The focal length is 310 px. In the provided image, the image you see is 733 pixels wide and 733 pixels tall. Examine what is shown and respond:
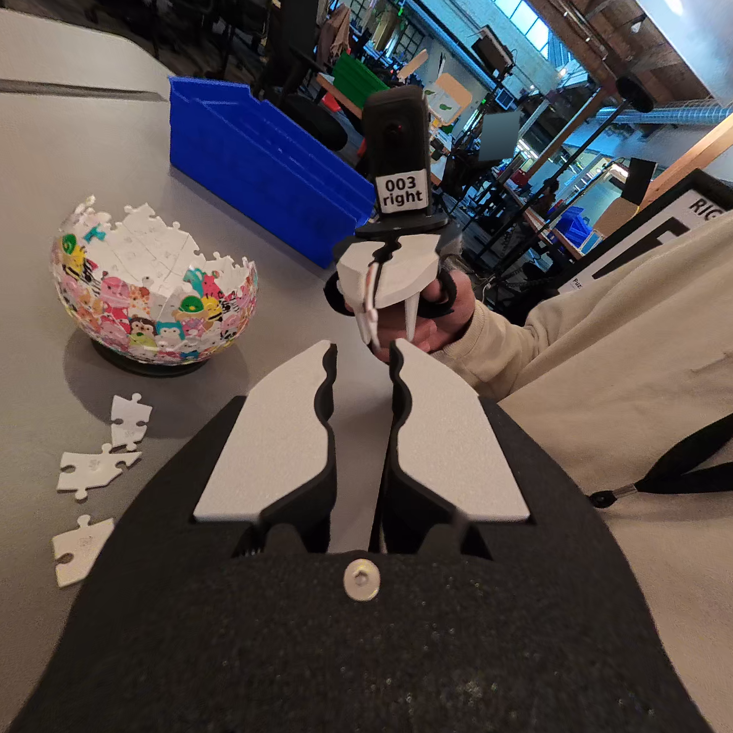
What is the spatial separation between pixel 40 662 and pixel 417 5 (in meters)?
7.187

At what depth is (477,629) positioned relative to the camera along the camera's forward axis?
44 millimetres

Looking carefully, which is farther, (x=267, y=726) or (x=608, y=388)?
(x=608, y=388)

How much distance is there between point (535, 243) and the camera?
3036mm

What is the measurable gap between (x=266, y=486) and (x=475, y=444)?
5.1 cm

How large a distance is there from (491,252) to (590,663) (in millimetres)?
4824

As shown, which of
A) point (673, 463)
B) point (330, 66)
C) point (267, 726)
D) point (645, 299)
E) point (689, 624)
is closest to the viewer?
point (267, 726)

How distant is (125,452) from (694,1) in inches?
193.18

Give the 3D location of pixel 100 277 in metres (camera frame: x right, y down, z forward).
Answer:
(-0.151, -0.051, 0.175)

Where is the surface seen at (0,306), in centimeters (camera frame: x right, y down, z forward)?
(-26.9, -4.4, 22.6)

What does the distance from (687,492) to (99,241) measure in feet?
1.307

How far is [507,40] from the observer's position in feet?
15.862

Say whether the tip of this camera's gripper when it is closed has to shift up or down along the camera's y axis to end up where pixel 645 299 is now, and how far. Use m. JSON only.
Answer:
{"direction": "up", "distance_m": 0.056}

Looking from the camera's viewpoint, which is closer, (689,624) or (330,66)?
(689,624)

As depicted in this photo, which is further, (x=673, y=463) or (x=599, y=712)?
(x=673, y=463)

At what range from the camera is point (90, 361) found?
23.7 centimetres

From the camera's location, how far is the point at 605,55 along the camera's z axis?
4.254 m

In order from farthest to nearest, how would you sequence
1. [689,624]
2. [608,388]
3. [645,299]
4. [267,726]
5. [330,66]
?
[330,66]
[645,299]
[608,388]
[689,624]
[267,726]

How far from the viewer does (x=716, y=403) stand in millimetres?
222

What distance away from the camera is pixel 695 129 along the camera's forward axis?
12.444 ft

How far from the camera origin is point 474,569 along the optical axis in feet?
0.165

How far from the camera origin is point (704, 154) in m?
2.919

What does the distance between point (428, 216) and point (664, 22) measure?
15.193 ft

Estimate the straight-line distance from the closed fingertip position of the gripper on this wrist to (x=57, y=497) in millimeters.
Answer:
208

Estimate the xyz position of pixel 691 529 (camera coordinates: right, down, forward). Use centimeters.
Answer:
(21.0, 10.6, 19.9)

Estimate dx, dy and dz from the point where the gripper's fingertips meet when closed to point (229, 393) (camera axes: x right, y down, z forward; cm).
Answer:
(-12.6, 3.5, 14.3)

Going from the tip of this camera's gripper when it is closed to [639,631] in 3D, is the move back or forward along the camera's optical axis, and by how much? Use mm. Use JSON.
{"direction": "back", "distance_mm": 96}
